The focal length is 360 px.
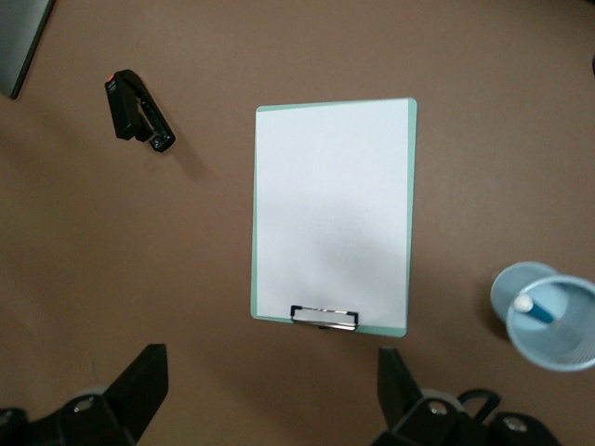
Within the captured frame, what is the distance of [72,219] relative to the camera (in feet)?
2.077

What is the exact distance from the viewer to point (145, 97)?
1.843 feet

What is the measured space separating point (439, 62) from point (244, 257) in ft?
1.217

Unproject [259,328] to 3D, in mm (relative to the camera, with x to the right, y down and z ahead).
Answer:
(-59, 154, 532)

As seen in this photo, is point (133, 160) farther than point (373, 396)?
Yes

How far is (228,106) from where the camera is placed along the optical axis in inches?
21.06

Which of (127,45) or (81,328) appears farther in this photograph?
(81,328)

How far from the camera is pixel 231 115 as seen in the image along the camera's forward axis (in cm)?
53.4

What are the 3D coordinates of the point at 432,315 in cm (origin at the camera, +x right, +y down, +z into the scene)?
(17.0, 11.6, 45.9)

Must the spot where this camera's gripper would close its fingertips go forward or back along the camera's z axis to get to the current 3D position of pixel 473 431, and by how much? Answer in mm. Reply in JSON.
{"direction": "back", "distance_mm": 63}

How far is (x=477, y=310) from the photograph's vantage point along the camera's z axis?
0.443 m

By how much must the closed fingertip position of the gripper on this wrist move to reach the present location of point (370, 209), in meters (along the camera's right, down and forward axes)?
(0.104, -0.080, 0.312)

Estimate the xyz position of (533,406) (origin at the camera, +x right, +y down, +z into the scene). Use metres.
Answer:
(0.281, 0.219, 0.429)

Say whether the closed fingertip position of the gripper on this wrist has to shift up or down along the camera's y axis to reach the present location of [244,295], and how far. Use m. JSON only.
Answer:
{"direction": "down", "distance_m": 0.045}

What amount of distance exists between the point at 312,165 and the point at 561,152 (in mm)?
296

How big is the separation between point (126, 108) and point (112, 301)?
327 mm

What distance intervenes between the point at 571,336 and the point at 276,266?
0.354 metres

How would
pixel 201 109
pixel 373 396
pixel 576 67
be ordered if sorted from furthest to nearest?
1. pixel 201 109
2. pixel 373 396
3. pixel 576 67

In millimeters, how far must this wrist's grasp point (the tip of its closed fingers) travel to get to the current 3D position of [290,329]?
366

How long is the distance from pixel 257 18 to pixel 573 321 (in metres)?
0.553

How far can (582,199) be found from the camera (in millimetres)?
406

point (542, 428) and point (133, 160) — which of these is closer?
point (542, 428)

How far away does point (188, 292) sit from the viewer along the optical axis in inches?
22.31

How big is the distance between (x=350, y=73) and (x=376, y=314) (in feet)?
1.061

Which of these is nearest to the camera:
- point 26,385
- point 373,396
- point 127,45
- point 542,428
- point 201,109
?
point 542,428

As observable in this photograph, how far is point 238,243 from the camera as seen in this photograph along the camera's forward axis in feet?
1.763

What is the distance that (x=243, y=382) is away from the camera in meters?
0.543
